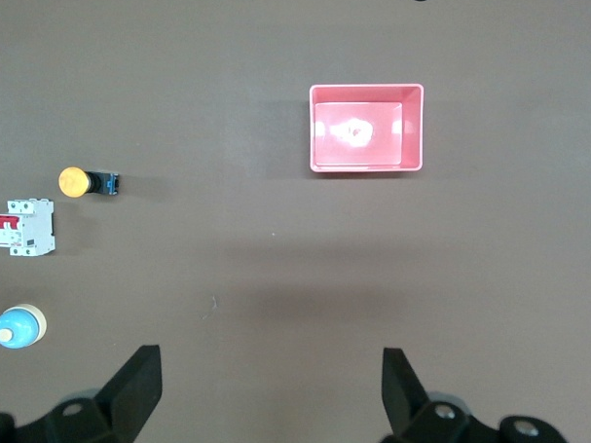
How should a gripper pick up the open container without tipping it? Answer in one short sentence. Grip it gently by its side walls and keep it level while lifting.
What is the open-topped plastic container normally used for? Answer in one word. Storage
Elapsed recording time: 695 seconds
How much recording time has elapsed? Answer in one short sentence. The elapsed recording time is 695 seconds.
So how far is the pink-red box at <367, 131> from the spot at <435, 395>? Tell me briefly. distance from the pink-red box at <367, 131> to the spot at <435, 395> is roughly 42.5 centimetres
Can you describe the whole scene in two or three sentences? A plain grey surface holds an empty pink container and, along the left side, a round yellow-topped part, a white device with a red switch, and a blue and white item. Two black gripper fingers reach in from the bottom edge.
